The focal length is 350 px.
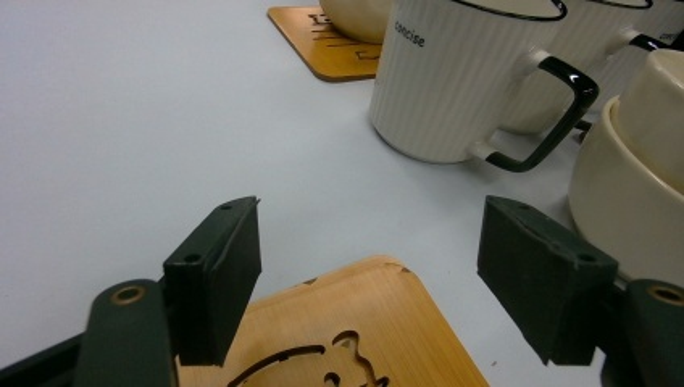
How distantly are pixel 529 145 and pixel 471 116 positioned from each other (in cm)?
9.5

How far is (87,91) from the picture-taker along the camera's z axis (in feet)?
0.736

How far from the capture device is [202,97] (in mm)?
239

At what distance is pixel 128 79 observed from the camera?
239 mm

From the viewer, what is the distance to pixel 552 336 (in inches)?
2.72

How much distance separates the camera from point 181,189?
183 millimetres

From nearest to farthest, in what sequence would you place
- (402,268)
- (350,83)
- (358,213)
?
(402,268)
(358,213)
(350,83)

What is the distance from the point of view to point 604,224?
0.561ft

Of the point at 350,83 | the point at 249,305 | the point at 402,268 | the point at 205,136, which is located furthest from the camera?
the point at 350,83

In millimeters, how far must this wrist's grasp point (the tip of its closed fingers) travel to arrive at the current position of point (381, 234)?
72

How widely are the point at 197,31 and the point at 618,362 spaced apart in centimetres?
34.2

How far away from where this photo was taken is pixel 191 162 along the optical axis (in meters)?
0.197

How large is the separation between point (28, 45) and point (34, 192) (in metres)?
0.152

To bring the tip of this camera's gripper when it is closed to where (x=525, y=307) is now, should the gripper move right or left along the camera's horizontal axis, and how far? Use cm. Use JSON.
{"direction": "right", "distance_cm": 3.2}

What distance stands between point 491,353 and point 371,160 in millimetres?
125

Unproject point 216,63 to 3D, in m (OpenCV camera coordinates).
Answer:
(-0.097, -0.101, 0.271)

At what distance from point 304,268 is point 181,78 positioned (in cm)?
17.6

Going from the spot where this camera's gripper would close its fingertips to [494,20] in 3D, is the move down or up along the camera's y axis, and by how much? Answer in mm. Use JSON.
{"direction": "up", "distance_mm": 87}

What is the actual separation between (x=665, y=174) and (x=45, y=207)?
0.273 meters

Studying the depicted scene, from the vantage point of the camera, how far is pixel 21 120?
0.649ft

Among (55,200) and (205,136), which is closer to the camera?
(55,200)

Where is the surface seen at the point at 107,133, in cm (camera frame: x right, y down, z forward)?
(-13.6, -3.5, 20.2)

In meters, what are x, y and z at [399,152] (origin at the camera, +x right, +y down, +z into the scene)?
(0.038, -0.027, 0.232)

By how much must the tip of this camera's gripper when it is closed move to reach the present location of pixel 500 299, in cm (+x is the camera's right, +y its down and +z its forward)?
(3.1, 1.9, -2.5)

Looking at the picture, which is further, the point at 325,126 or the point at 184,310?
the point at 325,126

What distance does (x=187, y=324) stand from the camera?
6.9 cm

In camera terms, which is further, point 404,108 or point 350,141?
point 350,141
